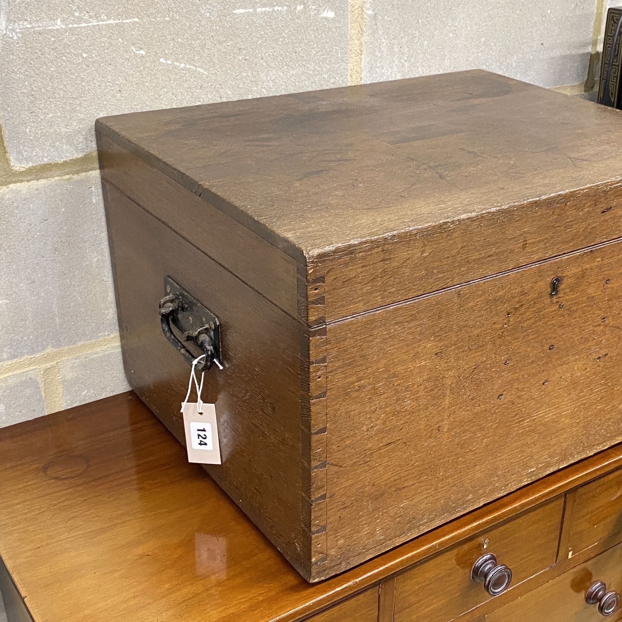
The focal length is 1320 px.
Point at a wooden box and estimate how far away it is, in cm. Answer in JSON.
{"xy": [414, 291], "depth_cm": 109.9}
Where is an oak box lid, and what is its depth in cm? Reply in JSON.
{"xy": [424, 173], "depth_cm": 117.3}
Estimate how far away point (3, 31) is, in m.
1.207
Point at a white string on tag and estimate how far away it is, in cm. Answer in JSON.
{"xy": [197, 383], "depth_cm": 122.3}
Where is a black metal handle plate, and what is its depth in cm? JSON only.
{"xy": [189, 325], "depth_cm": 122.4}
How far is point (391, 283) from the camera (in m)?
1.082
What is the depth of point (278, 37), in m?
1.379
